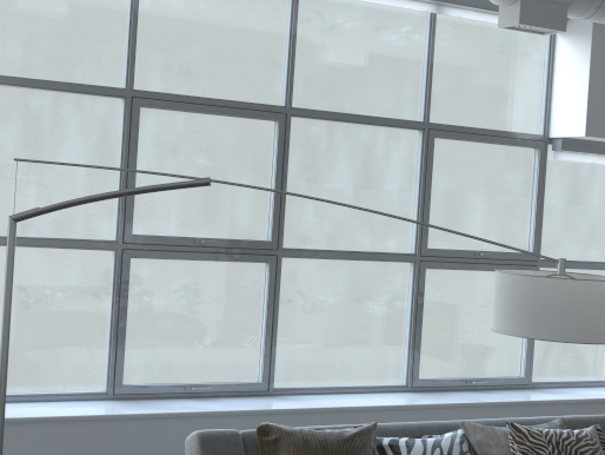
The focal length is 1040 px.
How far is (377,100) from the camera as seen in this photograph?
25.3 meters

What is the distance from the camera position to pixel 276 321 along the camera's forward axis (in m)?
5.71

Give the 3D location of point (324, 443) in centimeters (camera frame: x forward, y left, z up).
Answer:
(435, -9, -90)

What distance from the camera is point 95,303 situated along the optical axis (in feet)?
65.5

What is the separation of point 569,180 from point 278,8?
31.7 ft

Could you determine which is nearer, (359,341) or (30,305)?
(30,305)

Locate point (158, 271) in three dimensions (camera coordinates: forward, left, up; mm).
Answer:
(20891, 2895, -885)

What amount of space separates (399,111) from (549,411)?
64.8 feet

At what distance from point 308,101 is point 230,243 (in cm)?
1807

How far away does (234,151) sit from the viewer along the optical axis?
894 inches

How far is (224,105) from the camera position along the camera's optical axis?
550cm

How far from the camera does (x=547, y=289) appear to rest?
332 cm

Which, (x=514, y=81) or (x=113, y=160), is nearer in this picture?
(x=113, y=160)

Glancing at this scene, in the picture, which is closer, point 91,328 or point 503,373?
point 91,328

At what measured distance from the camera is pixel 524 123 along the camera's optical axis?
26.7 metres

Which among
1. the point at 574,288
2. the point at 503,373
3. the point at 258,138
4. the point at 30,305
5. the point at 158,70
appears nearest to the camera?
the point at 574,288

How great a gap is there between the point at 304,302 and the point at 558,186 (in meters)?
8.95

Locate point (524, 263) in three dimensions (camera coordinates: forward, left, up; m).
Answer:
(6.49, -1.37, -0.22)

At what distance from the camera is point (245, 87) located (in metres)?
23.0

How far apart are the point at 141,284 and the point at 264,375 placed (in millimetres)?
15074

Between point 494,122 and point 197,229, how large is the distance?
9406mm

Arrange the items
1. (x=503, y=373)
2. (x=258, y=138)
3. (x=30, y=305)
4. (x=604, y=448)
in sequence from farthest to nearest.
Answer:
(x=503, y=373)
(x=258, y=138)
(x=30, y=305)
(x=604, y=448)

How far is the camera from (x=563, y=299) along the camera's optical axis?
3.31m
